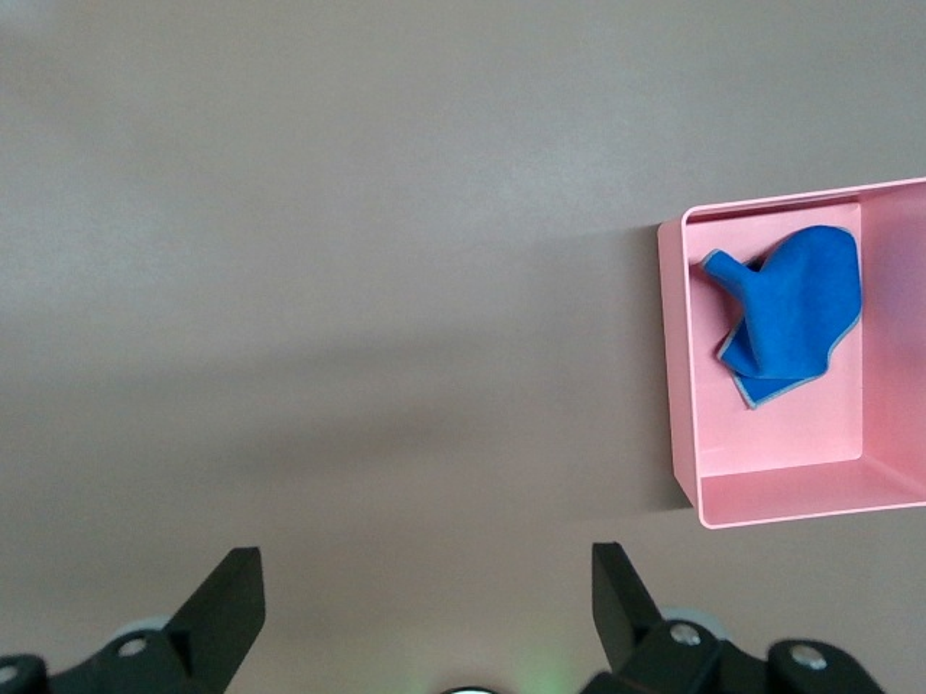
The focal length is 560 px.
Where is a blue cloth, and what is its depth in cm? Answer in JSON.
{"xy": [802, 300], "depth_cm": 59.7}
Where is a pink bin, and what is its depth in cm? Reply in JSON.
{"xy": [834, 447], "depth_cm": 64.8}
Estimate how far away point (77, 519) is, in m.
0.68
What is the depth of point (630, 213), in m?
0.61
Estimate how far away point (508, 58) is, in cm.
58.3
